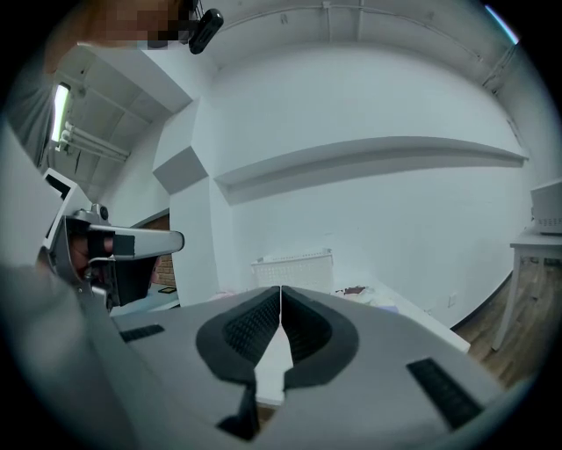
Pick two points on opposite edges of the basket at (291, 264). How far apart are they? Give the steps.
Actual span: about 31.7 cm
Edge pixels: (252, 270), (332, 270)
Span in the image = 332 - 252 = 80 px
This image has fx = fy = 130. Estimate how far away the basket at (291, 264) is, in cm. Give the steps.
Distance = focal length * actual span / span in the image = 130 * 31.7 / 80 = 51.5 cm
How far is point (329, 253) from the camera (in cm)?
47.3
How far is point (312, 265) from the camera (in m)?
0.477
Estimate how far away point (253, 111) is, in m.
0.706
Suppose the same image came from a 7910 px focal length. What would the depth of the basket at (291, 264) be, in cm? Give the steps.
Distance = focal length * actual span / span in the image = 7910 * 31.7 / 80 = 3134.3 cm
